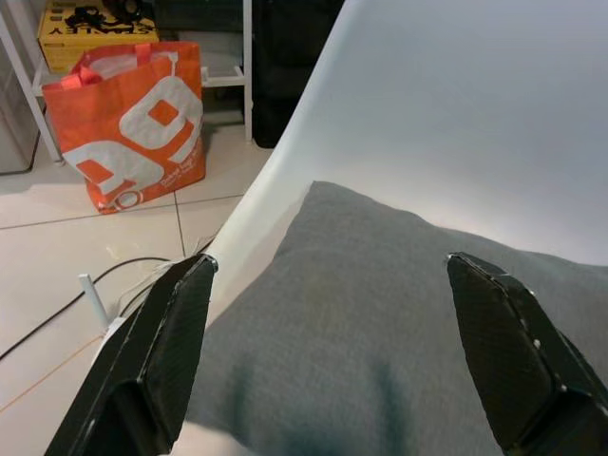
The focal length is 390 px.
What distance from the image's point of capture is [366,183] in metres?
0.416

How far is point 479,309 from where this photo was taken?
93mm

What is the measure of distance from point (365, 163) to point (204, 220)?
62.2 centimetres

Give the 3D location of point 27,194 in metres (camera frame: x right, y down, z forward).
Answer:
(-0.677, -0.077, 0.935)

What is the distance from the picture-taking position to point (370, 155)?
0.408 m

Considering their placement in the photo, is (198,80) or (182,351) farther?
(198,80)

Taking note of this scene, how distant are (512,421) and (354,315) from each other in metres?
0.187

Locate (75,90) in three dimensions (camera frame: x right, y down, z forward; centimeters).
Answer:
(-44.4, -26.0, 74.2)

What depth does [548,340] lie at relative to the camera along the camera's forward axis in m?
0.074

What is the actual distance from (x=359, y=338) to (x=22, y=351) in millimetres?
741

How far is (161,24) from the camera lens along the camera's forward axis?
0.928 meters

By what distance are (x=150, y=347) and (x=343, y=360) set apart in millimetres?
179

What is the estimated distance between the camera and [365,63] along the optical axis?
36.6 cm

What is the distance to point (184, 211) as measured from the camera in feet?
3.147

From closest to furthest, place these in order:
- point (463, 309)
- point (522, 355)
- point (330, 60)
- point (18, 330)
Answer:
point (522, 355), point (463, 309), point (330, 60), point (18, 330)

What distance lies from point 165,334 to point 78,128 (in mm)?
854

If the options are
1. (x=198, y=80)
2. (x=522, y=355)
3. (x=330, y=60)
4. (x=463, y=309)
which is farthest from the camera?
(x=198, y=80)

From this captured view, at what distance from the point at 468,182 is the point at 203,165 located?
782 millimetres

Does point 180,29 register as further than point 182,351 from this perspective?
Yes

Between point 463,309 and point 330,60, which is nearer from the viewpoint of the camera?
point 463,309

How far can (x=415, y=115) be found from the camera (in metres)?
0.385

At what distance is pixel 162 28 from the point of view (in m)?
0.928

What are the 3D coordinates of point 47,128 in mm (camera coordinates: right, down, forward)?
(-647, -243, 966)
